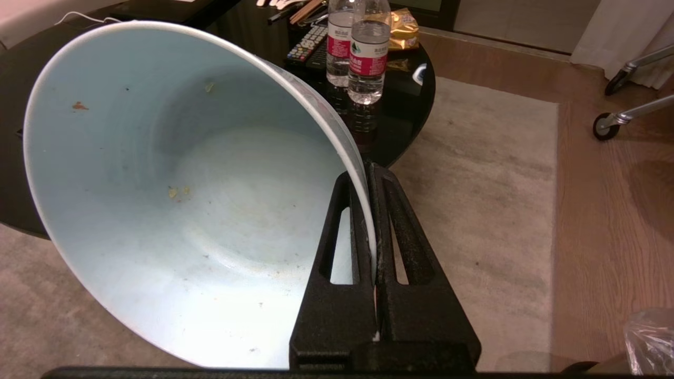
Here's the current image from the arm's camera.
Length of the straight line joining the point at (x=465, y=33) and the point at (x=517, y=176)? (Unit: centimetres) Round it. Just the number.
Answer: 108
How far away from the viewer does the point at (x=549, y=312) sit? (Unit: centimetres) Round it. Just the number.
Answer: 82
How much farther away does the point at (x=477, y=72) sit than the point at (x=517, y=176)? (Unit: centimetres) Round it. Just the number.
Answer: 44
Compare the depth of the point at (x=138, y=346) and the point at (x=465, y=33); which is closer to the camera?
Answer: point at (x=138, y=346)
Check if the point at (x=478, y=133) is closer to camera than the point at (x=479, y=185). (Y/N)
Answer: N
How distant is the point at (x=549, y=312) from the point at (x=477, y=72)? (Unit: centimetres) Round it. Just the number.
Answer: 113
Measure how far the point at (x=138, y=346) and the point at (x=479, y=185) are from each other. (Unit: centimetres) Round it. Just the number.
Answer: 103
